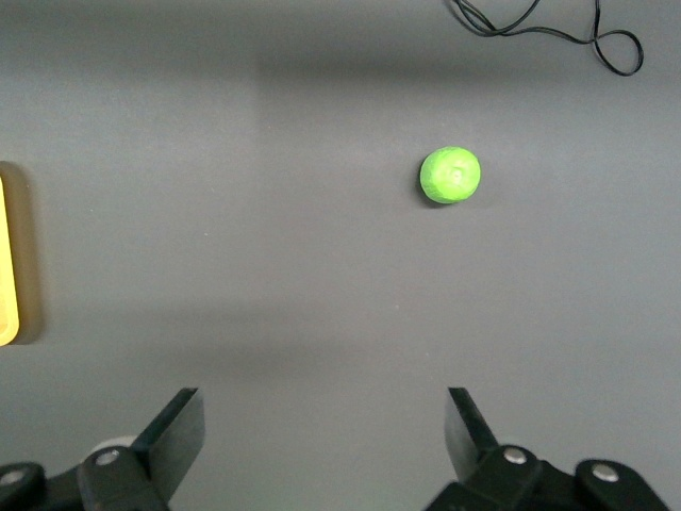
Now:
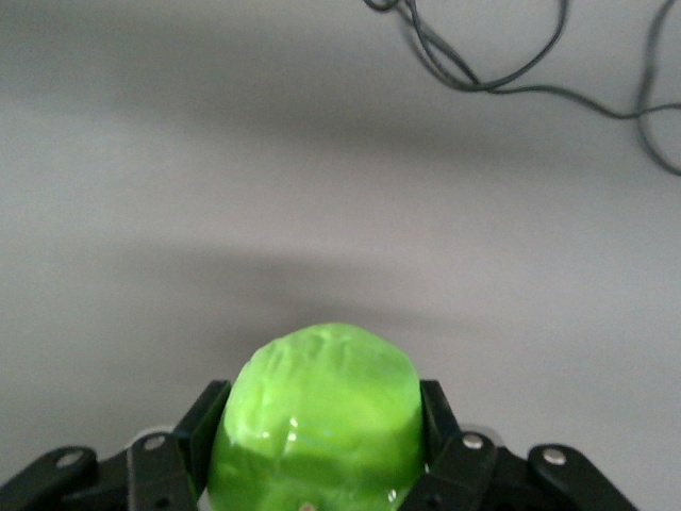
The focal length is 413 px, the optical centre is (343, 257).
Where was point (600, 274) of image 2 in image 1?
[582, 144]
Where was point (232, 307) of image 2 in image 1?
[349, 196]
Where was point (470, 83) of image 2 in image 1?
[490, 30]
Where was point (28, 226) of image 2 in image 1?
[201, 157]
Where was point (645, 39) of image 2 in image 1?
out of view
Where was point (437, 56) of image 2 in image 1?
[470, 17]
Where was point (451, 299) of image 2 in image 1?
[491, 172]
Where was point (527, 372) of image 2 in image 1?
[544, 214]
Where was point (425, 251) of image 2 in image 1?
[472, 142]
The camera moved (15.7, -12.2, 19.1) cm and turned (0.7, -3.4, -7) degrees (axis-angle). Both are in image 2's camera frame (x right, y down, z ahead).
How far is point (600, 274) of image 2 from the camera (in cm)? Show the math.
Match in image 1: (582, 144)
Lens distortion: small
Corrected for the turn = (582, 144) rotated by (-0.7, 3.4, 7) degrees = (627, 178)
Shift in y = 178 - 274 = -96 px
Pixels from centre = 178 - 257 = -79 px
Depth = (focal length * move down - pixels from centre * move ahead) / shift = (413 * (-12.2) - (-79) * 19.1) / (-96) = (-5038.6 - (-1508.9)) / (-96) = -3529.7 / (-96) = 36.8 cm
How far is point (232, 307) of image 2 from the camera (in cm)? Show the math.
Match in image 1: (349, 196)
Lens distortion: small
Corrected for the turn = (349, 196) rotated by (-0.7, 3.4, 7) degrees = (381, 204)
Shift in x = 381 - 232 = 149 px
Pixels from centre = 381 - 343 = 38 px
Depth = (focal length * move right - pixels from centre * move ahead) / shift = (413 * 15.7 - 38 * 19.1) / 149 = (6484.1 - 725.8) / 149 = 5758.3 / 149 = 38.6 cm
